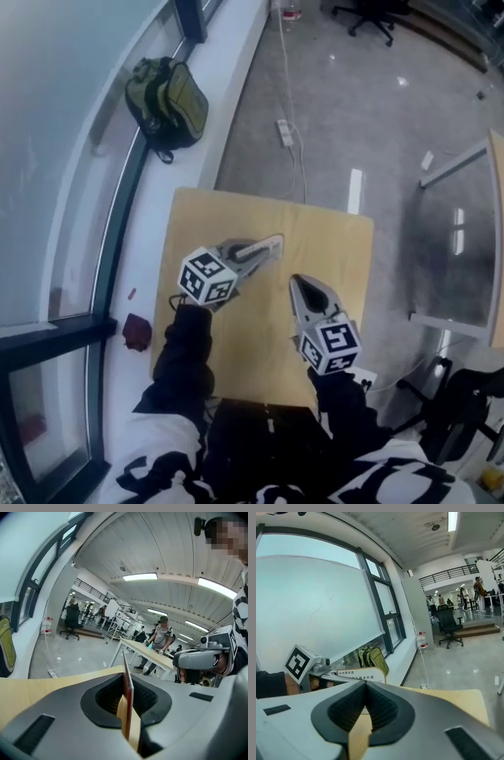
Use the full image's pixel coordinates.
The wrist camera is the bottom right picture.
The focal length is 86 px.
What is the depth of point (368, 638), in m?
1.250
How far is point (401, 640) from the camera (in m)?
2.038
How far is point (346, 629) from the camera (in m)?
0.996
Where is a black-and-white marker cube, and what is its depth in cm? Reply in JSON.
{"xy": [298, 663], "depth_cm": 15.1}
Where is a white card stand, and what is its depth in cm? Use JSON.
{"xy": [364, 674], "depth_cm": 18.7}
